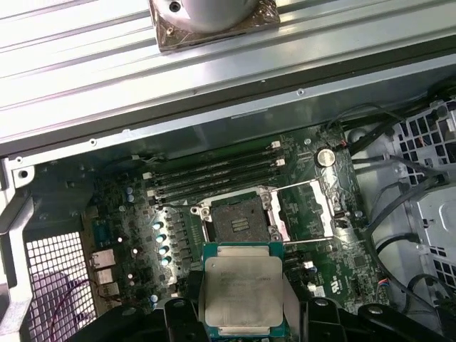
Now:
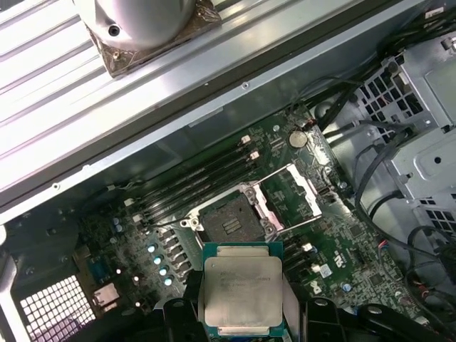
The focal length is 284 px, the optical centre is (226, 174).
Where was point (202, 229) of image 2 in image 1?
[210, 220]
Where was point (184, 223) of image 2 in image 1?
[195, 210]
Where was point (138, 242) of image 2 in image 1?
[145, 217]
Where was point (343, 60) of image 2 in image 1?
[394, 92]
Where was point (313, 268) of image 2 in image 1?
[309, 286]
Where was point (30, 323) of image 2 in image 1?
[31, 266]
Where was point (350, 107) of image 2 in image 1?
[383, 140]
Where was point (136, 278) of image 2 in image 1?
[135, 251]
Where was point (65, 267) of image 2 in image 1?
[72, 222]
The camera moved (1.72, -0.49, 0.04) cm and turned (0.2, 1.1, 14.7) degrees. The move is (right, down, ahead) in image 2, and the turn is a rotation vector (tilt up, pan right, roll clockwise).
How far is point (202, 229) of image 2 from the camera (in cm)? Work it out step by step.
In image 1: (210, 220)
Lens distortion: small
Corrected for the turn = (210, 220) rotated by (-0.2, -1.1, -14.7) degrees = (217, 224)
Disparity in x = 217 - 202 = 15 px
Pixels from centre = 217 - 226 = -9 px
Depth = (focal length * move right - pixels from centre * move ahead) / disparity = (284 * 1.72 - (-9) * 0.04) / 15 = (488.48 - (-0.36)) / 15 = 488.84 / 15 = 32.6 cm
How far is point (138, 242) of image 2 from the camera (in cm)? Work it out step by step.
In image 1: (145, 217)
Lens distortion: small
Corrected for the turn = (145, 217) rotated by (-0.2, -1.1, -14.7) degrees = (153, 238)
Disparity in x = 153 - 138 = 15 px
Pixels from centre = 153 - 226 = -73 px
Depth = (focal length * move right - pixels from centre * move ahead) / disparity = (284 * 1.72 - (-73) * 0.04) / 15 = (488.48 - (-2.92)) / 15 = 491.4 / 15 = 32.8 cm
